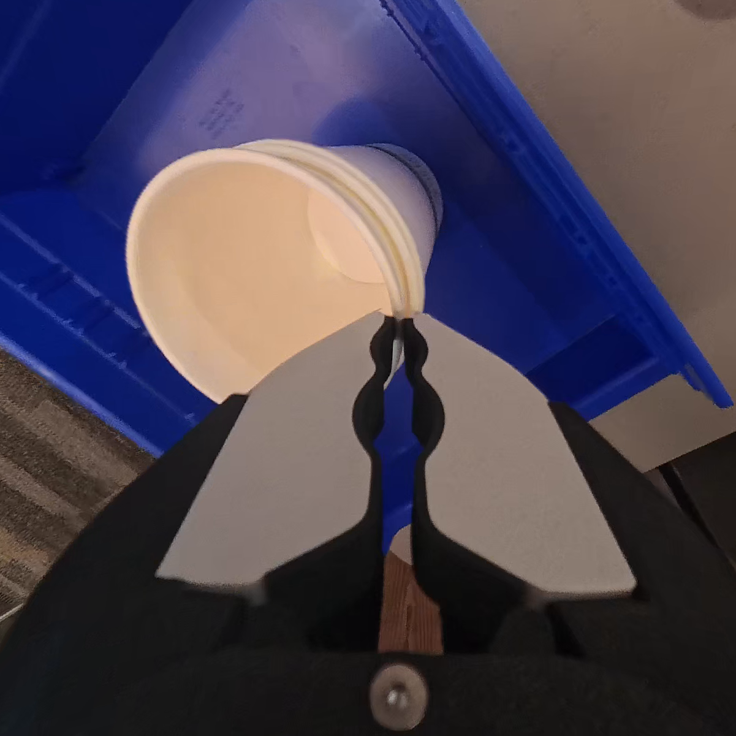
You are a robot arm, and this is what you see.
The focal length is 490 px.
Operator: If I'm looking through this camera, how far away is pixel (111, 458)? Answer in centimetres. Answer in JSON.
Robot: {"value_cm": 149.4}
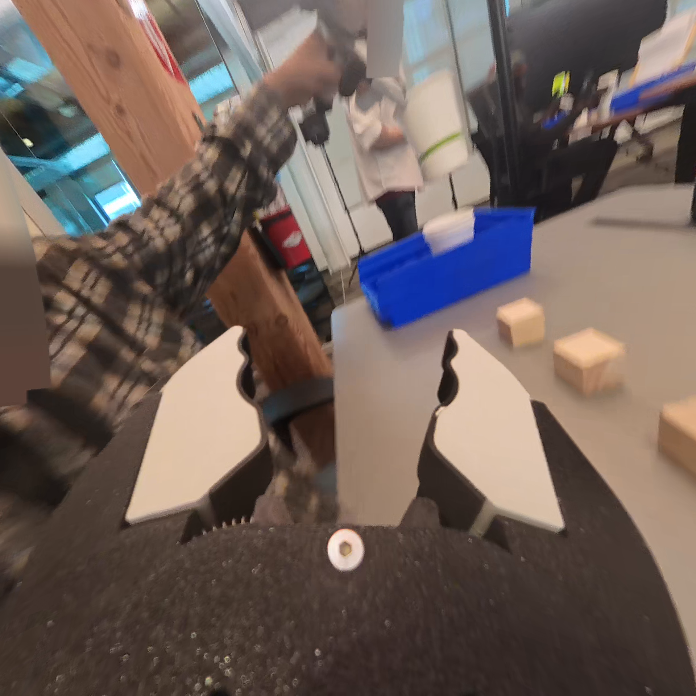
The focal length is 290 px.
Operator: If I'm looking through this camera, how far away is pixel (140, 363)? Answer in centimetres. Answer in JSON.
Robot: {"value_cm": 27.3}
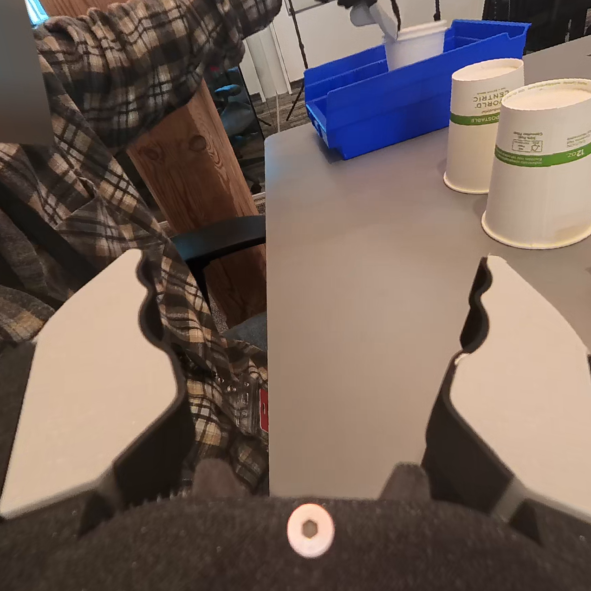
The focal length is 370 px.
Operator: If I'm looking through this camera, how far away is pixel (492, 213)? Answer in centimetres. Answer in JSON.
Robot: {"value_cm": 32.0}
